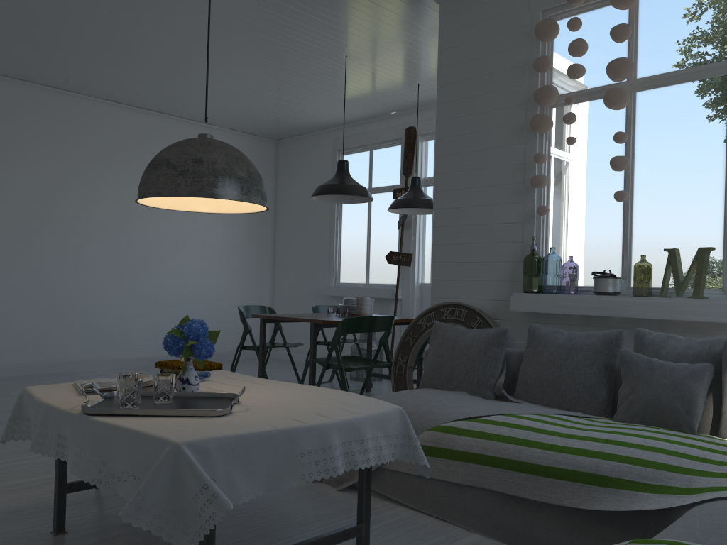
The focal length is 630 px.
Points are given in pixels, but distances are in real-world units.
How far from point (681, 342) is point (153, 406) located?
9.16ft

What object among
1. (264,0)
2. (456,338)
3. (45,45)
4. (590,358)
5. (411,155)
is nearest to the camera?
(590,358)

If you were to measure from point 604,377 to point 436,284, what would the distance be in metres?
1.84

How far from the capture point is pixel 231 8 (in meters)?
5.60

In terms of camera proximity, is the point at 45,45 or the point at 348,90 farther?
the point at 348,90

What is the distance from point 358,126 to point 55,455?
748 centimetres

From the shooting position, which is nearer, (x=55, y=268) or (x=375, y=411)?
(x=375, y=411)

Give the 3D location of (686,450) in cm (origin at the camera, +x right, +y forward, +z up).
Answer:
(146, 284, -75)

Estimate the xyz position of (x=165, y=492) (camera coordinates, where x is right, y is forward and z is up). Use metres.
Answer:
(-0.65, 2.07, -0.68)

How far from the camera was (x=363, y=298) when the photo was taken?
6.28 metres

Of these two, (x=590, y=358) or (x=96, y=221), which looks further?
(x=96, y=221)

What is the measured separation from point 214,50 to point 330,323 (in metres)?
3.22

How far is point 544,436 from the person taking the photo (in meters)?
3.16

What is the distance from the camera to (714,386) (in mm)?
3253

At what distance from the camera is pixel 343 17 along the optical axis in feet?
18.7

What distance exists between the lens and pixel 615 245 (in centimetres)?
428

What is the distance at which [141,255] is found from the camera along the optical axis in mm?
8973

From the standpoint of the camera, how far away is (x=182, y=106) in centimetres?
878

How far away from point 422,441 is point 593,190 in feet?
7.19

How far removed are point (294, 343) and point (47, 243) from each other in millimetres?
3653

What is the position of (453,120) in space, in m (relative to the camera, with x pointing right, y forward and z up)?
(0.74, 5.18, 1.35)

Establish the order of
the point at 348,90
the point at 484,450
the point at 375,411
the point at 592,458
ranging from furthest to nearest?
1. the point at 348,90
2. the point at 484,450
3. the point at 592,458
4. the point at 375,411

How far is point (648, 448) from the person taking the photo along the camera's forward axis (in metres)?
2.89
